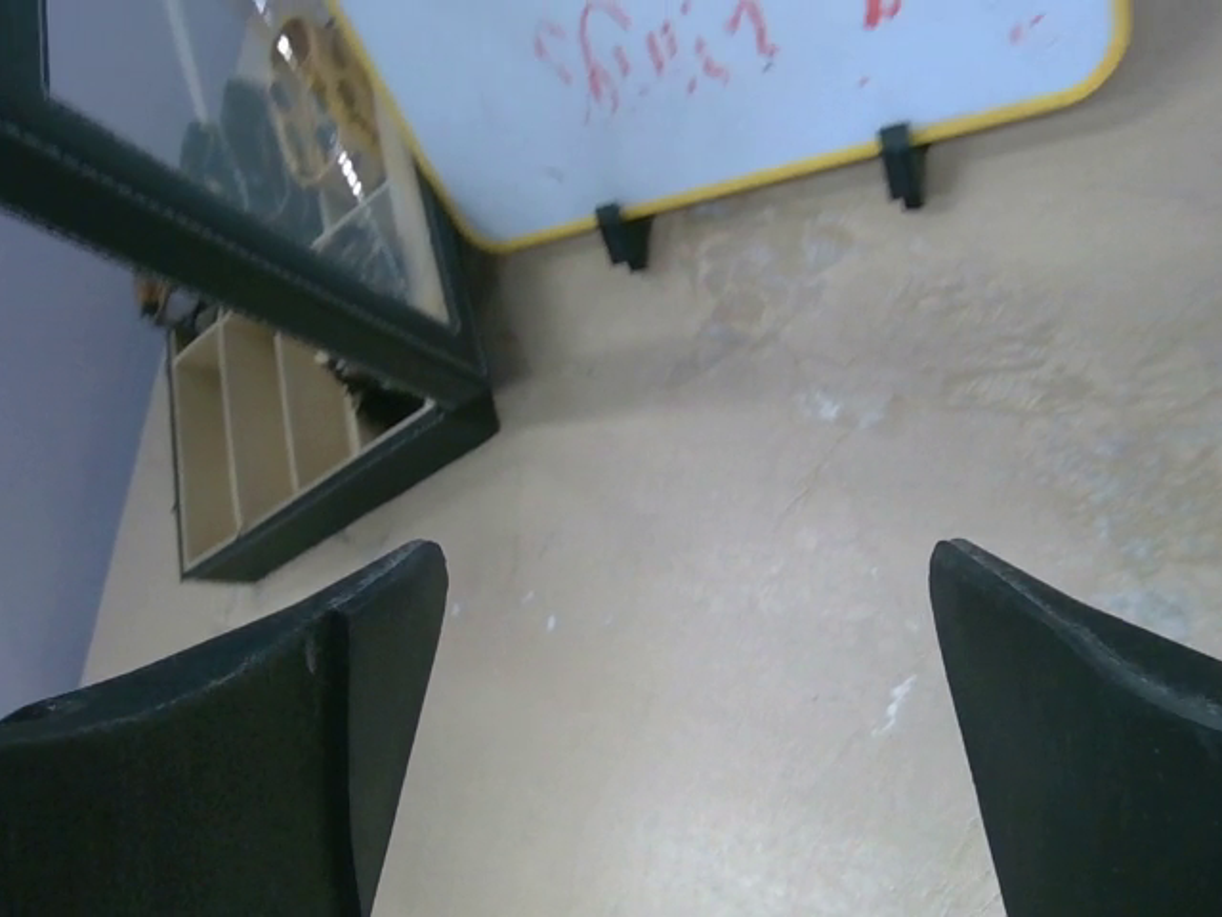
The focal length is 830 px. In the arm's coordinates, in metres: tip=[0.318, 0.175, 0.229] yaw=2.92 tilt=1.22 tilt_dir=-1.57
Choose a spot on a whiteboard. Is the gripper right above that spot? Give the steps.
Whiteboard: at (648, 106)
Spot straight below the gripper: (976, 631)
Gap right in the picture ~ -0.111 m
Gap up in the picture ~ 0.244 m
Picture right, in the arm's axes = (cos(yaw), sin(yaw)) = (cos(2.92), sin(2.92)) = (-0.976, 0.220)
Picture up, in the arm's axes = (-sin(yaw), cos(yaw)) = (-0.220, -0.976)
Move = gap right * picture right + gap up * picture up = -0.111 * (-0.976, 0.220) + 0.244 * (-0.220, -0.976) = (0.055, -0.263) m
Target = tip + move = (0.318, 0.175) + (0.055, -0.263) = (0.373, -0.088) m
Distance to move = sqrt(0.055**2 + (-0.263)**2) = 0.269 m
Lined up (within 0.02 m)? 0.269 >= 0.02, so no
